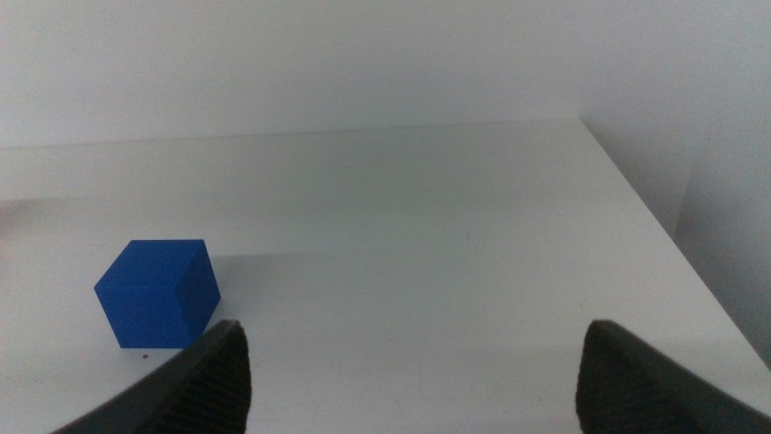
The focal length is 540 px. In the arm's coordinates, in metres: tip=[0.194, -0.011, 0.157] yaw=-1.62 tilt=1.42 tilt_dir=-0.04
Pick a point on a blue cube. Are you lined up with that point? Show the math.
Blue cube: at (158, 293)
Going straight down, the gripper lands: below the image
Gap right in the image: about -0.143 m
Gap up in the image: about 0.166 m
Image right, in the arm's axes = (cos(yaw), sin(yaw)) = (cos(-1.62), sin(-1.62)) = (-0.049, -0.999)
Image up, in the arm's axes = (-sin(yaw), cos(yaw)) = (0.999, -0.049)
Move = gap right * image right + gap up * image up = -0.143 * (-0.049, -0.999) + 0.166 * (0.999, -0.049) = (0.173, 0.135) m
Goal = tip + move = (0.194, -0.011) + (0.173, 0.135) = (0.367, 0.124) m
Distance to move = sqrt(0.173^2 + 0.135^2) = 0.219 m
Lined up (within 0.02 m)? 0.219 >= 0.02, so no
